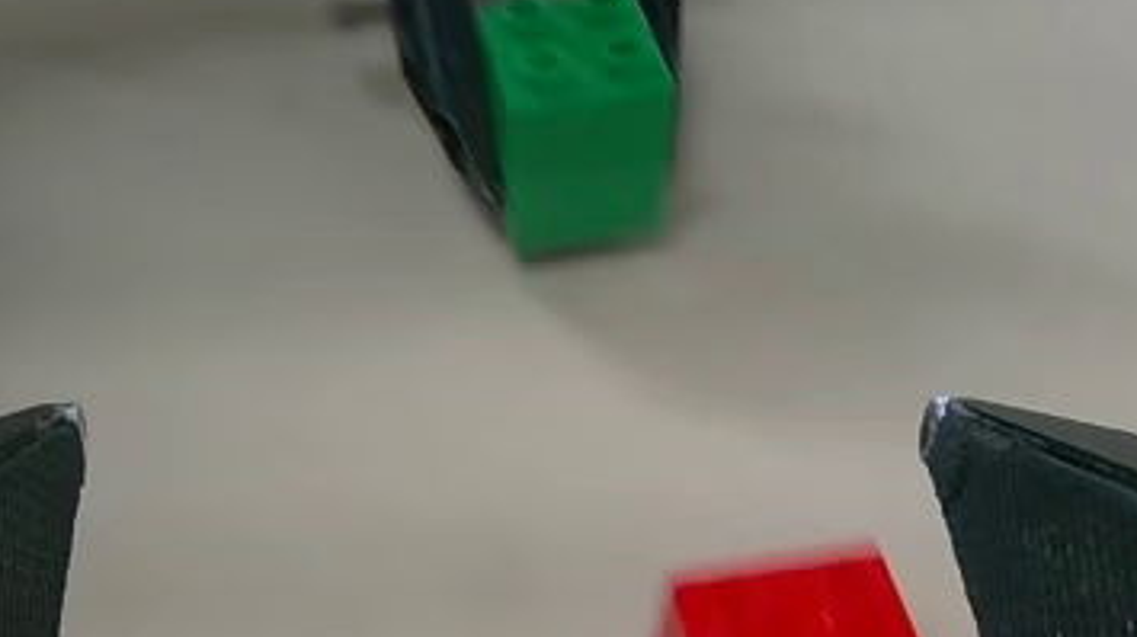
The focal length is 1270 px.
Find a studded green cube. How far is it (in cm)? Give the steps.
Pixel: (584, 104)
Endpoints: (497, 130), (678, 106)
Size in the image = sqrt((678 - 497)^2 + (130 - 106)^2) = 183 px
Real size: about 3.3 cm
Distance from the camera = focal length * real size / size in the image = 1270 * 3.3 / 183 = 22.9 cm
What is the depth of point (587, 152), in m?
0.237
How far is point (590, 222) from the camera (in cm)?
25.1
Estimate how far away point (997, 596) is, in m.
0.091
